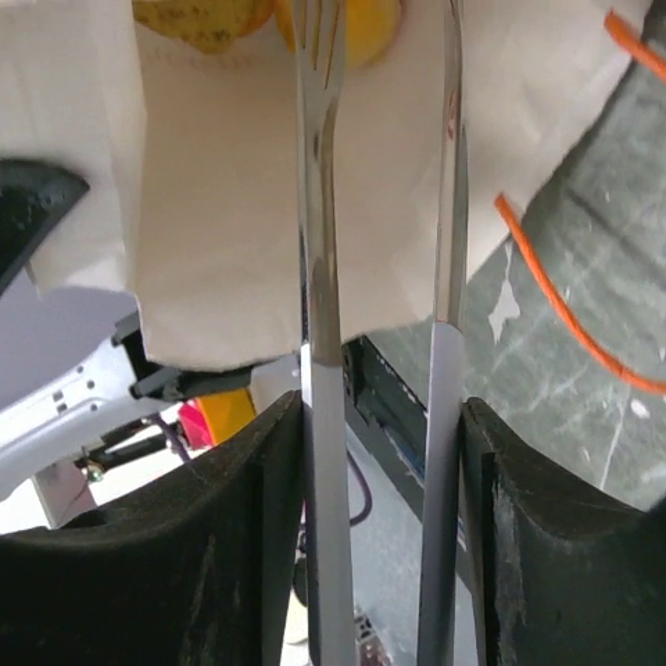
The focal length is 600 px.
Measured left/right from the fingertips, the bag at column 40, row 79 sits 10.3 centimetres to the left.
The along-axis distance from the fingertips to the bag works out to 8.7 centimetres.
